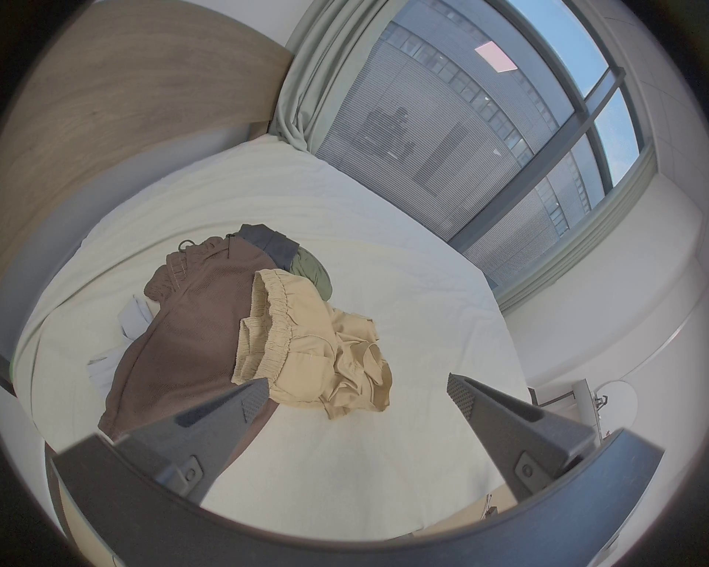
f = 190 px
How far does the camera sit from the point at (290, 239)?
About 450 mm.

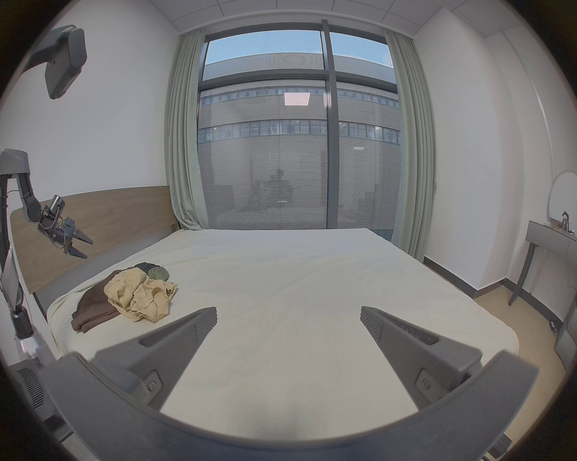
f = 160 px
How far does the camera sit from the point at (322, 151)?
About 1442 mm.

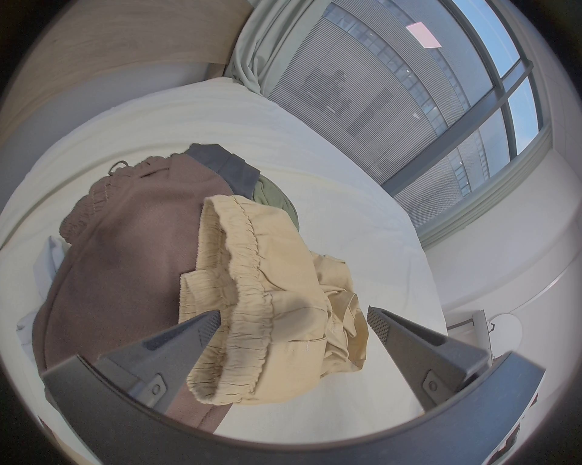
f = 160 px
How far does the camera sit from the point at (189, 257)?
About 145 mm.

